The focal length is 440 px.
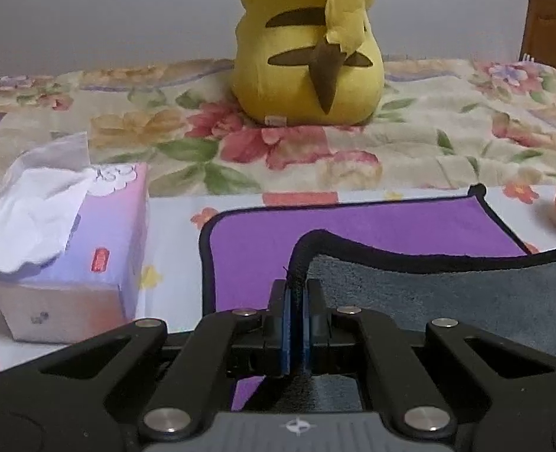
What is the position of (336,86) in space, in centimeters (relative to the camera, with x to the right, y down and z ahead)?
(8.1, -19.3, 58.6)

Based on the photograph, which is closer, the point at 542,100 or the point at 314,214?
the point at 314,214

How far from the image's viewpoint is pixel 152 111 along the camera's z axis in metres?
0.673

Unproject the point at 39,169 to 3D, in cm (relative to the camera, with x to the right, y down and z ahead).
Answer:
(-18.4, -4.0, 30.1)

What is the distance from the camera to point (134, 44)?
1.448 meters

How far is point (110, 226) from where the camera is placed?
284 mm

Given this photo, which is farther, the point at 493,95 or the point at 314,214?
the point at 493,95

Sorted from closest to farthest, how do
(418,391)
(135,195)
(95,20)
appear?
(418,391) → (135,195) → (95,20)

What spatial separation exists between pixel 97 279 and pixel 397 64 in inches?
32.95

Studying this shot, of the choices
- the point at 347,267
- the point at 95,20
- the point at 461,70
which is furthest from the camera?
the point at 95,20

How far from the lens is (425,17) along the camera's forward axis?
156.8cm

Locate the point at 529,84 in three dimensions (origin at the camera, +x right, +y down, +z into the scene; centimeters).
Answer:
(59.7, -32.8, 88.2)

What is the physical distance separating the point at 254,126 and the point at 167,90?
21.2 centimetres

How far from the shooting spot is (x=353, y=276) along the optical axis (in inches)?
7.19

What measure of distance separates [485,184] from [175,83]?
55.9 centimetres

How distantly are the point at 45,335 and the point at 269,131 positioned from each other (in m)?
0.409

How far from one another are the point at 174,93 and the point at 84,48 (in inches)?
38.26

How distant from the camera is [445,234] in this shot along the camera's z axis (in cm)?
39.2

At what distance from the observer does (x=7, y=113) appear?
60.1cm

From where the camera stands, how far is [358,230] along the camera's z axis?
1.288 ft

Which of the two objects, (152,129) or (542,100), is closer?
(152,129)

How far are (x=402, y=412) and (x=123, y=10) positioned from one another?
5.343 ft

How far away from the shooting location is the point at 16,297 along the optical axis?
240 mm
